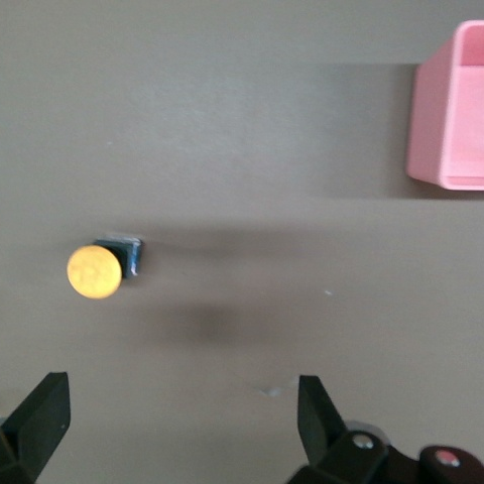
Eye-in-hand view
Operator: Q: in the gripper's frame, how should the end effector translate to align with the pink box @ (479, 110) in cm?
Robot: right by 24 and up by 15
Operator: Along the gripper's axis, how far is the pink box @ (479, 110) ahead of the jaws in cm? Leave out the unit.
Robot: 18
